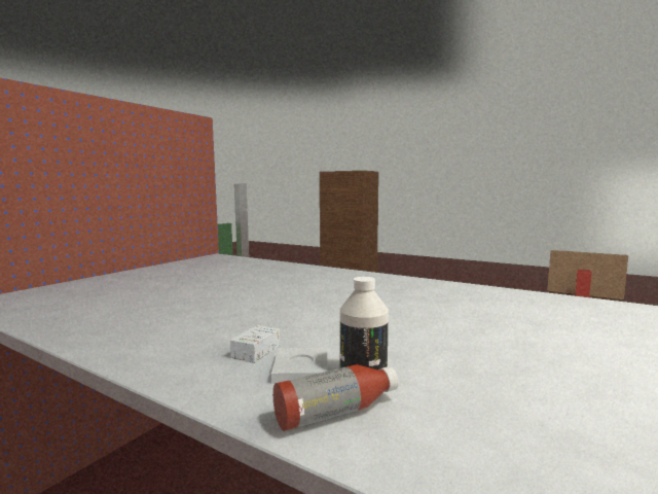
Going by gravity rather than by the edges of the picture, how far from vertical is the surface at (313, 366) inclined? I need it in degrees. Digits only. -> 85
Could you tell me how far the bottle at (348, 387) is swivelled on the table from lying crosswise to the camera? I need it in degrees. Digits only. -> 25
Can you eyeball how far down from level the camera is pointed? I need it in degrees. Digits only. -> 9
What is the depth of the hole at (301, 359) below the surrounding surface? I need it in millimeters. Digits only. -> 4
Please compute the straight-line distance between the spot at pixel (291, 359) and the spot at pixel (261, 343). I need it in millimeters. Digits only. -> 62
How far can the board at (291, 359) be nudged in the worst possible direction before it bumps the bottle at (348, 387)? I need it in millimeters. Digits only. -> 45
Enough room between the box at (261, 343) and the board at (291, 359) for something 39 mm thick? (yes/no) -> no
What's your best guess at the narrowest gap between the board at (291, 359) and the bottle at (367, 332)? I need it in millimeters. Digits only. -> 18
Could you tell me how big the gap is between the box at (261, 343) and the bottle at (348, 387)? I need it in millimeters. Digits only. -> 153
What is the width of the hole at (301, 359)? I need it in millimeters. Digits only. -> 38
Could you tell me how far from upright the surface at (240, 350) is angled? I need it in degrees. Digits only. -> 0
